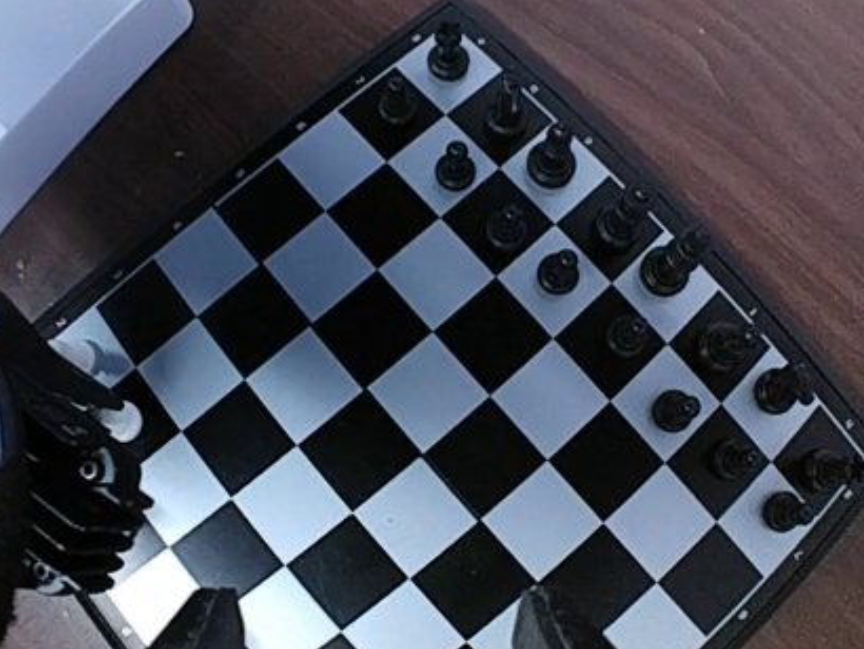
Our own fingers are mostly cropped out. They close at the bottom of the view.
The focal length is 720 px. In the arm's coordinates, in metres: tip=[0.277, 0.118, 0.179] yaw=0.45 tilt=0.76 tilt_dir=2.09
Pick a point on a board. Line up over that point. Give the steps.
Board: at (395, 435)
Where the gripper would land: (407, 548)
Offset right in the picture ≈ -0.003 m
Offset up in the picture ≈ 0.042 m
Picture right, in the arm's axes = (cos(yaw), sin(yaw)) = (cos(0.45), sin(0.45)) = (0.900, 0.435)
Picture up, in the arm's axes = (-sin(yaw), cos(yaw)) = (-0.435, 0.900)
Move = offset right × picture right + offset up × picture up = -0.003 × (0.900, 0.435) + 0.042 × (-0.435, 0.900) = (-0.021, 0.036) m
Goal = tip + move = (0.277, 0.118) + (-0.021, 0.036) = (0.256, 0.154) m
Length of the move = √((-0.021)² + 0.036²) = 0.042 m
Lined up already (within 0.02 m)? 0.042 ≥ 0.02, so no
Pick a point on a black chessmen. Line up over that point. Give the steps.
Black chessmen: at (666, 266)
Where the gripper would land: (407, 548)
Offset right in the picture ≈ 0.100 m
Offset up in the picture ≈ 0.097 m
Picture right, in the arm's axes = (cos(yaw), sin(yaw)) = (cos(0.45), sin(0.45)) = (0.900, 0.435)
Picture up, in the arm's axes = (-sin(yaw), cos(yaw)) = (-0.435, 0.900)
Move = offset right × picture right + offset up × picture up = 0.100 × (0.900, 0.435) + 0.097 × (-0.435, 0.900) = (0.048, 0.131) m
Goal = tip + move = (0.277, 0.118) + (0.048, 0.131) = (0.325, 0.249) m
Length of the move = √(0.048² + 0.131²) = 0.140 m
Lined up already (within 0.02 m)? 0.140 ≥ 0.02, so no
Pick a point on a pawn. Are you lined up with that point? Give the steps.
Pawn: at (456, 167)
Where the gripper would land: (407, 548)
Offset right in the picture ≈ 0.022 m
Offset up in the picture ≈ 0.140 m
Picture right, in the arm's axes = (cos(yaw), sin(yaw)) = (cos(0.45), sin(0.45)) = (0.900, 0.435)
Picture up, in the arm's axes = (-sin(yaw), cos(yaw)) = (-0.435, 0.900)
Move = offset right × picture right + offset up × picture up = 0.022 × (0.900, 0.435) + 0.140 × (-0.435, 0.900) = (-0.041, 0.136) m
Goal = tip + move = (0.277, 0.118) + (-0.041, 0.136) = (0.236, 0.254) m
Length of the move = √((-0.041)² + 0.136²) = 0.142 m
Lined up (within 0.02 m)? 0.142 ≥ 0.02, so no
